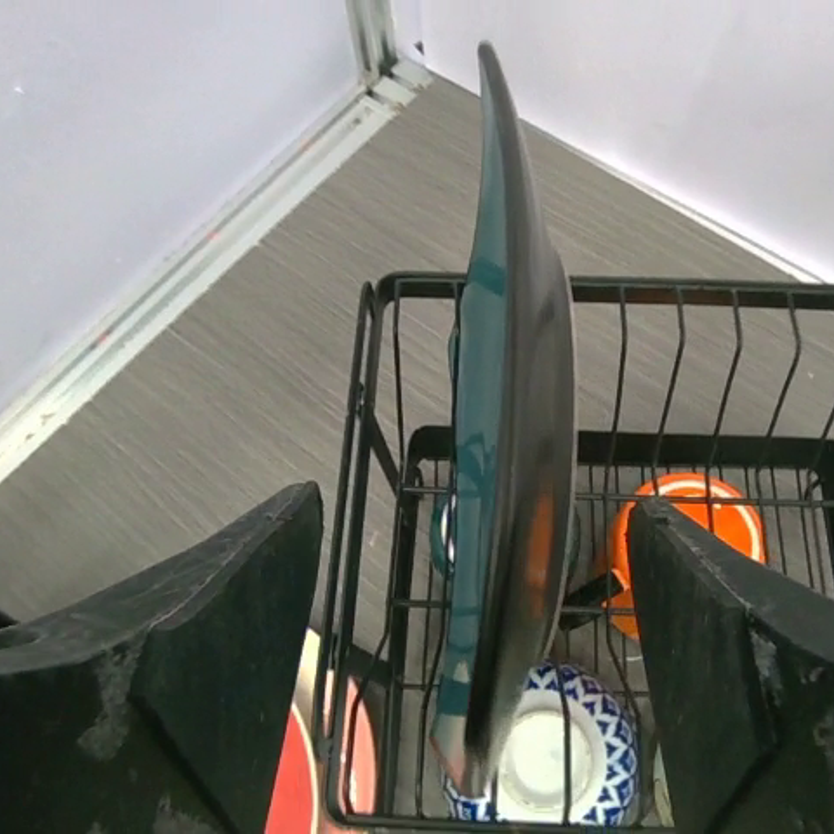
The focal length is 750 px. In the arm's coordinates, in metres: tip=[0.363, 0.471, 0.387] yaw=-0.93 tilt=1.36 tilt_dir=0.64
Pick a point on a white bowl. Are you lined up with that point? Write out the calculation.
White bowl: at (534, 794)
Spot straight below the gripper: (495, 710)
Gap right in the picture ≈ 0.021 m
Gap up in the picture ≈ -0.049 m
Picture right, in the arm's axes = (cos(yaw), sin(yaw)) = (cos(-0.93), sin(-0.93)) = (0.598, -0.802)
Picture up, in the arm's axes = (-sin(yaw), cos(yaw)) = (0.802, 0.598)
Move = gap right · picture right + gap up · picture up = 0.021 · (0.598, -0.802) + (-0.049) · (0.802, 0.598) = (-0.027, -0.046) m
Target = tip + move = (0.363, 0.471) + (-0.027, -0.046) = (0.336, 0.425) m
Length of the move = √((-0.027)² + (-0.046)²) = 0.053 m
Lined up (within 0.02 m)? 0.053 ≥ 0.02, so no
